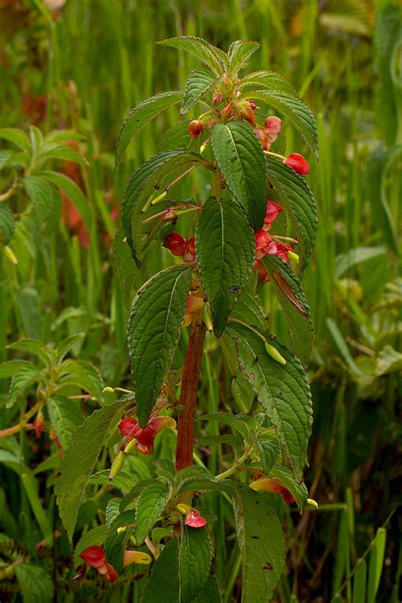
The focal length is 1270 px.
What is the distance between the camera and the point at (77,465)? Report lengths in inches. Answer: Roughly 31.5 in.
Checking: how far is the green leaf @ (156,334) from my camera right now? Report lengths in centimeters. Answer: Roughly 73.4 cm.
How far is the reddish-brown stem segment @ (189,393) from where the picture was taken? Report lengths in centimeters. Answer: Roughly 78.3 cm.
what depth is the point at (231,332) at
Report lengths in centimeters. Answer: Roughly 76.7 cm.
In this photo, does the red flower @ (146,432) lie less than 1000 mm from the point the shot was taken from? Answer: Yes.
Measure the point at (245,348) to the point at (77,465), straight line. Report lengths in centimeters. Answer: Roughly 13.5 cm.
